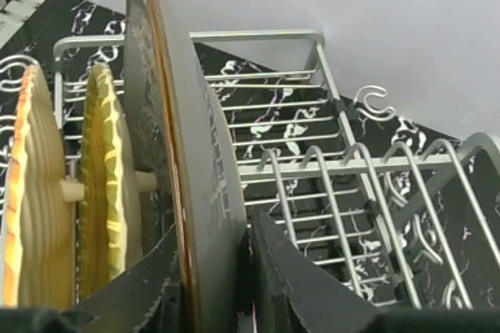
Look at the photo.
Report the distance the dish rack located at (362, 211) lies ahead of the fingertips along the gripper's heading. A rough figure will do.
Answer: approx. 22 centimeters
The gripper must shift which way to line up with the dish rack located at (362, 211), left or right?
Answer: right
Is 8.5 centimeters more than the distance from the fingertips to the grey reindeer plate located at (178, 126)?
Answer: yes
